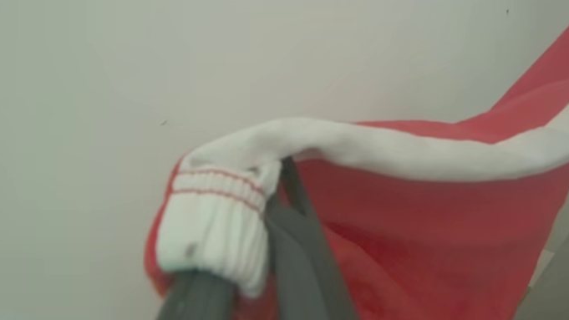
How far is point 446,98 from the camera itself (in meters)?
0.41

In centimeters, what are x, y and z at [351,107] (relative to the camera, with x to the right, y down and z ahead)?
(5.5, -4.3, 33.3)

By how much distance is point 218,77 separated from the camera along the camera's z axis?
0.25 meters

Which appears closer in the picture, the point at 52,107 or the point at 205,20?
the point at 52,107

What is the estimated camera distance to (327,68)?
0.31m

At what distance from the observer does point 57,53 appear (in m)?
0.19

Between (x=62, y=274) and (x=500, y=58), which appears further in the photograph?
(x=500, y=58)

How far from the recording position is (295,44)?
0.939 ft

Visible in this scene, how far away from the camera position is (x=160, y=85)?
0.23m

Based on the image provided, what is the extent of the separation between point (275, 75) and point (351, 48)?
79 mm

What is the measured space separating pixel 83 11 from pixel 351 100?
210mm

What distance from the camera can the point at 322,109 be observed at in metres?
0.31

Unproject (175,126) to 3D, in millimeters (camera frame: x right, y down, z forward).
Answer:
(-65, -20, 238)

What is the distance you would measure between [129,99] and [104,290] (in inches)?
4.35

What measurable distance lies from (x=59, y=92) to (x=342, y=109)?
0.685ft

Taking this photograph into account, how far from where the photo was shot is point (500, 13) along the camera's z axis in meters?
0.46

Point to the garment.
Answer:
[434, 218]

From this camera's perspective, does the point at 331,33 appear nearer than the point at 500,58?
Yes

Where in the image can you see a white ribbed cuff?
(213, 227)
